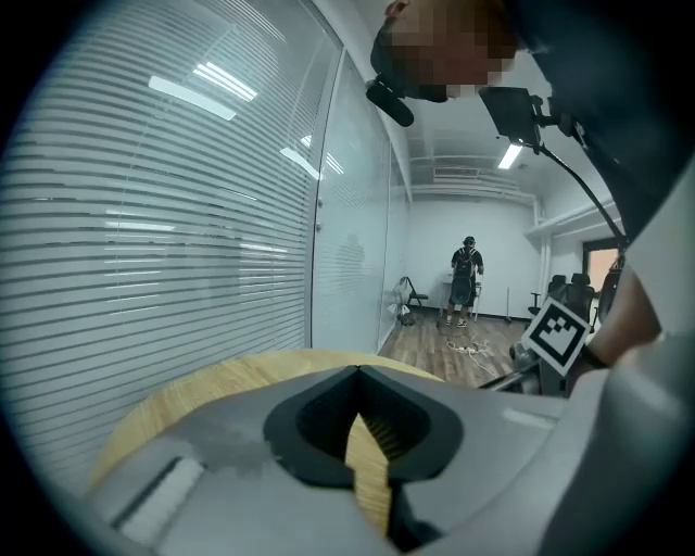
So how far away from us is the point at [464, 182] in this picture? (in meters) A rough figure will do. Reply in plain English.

The point at [464, 182] sits 2.7 meters from the camera.

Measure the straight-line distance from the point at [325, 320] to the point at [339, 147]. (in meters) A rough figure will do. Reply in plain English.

distance from the point at [325, 320] to the point at [339, 147] is roughly 0.8 meters

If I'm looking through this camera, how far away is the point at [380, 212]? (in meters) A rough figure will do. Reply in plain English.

From where the picture was taken, the point at [380, 212] is about 1.4 meters away.

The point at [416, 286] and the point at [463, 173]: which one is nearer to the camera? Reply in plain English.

In the depth comparison of the point at [416, 286] and the point at [463, 173], the closer one is the point at [463, 173].

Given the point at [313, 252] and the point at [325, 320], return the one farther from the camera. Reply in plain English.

For the point at [313, 252] versus the point at [325, 320], the deeper object is the point at [325, 320].

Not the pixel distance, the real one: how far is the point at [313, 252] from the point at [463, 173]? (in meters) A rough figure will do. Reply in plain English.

Going straight from the point at [313, 252] to the point at [463, 173] covers 3.6 meters.

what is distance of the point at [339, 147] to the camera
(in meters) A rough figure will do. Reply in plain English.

The depth at the point at [339, 147] is 0.7 meters.

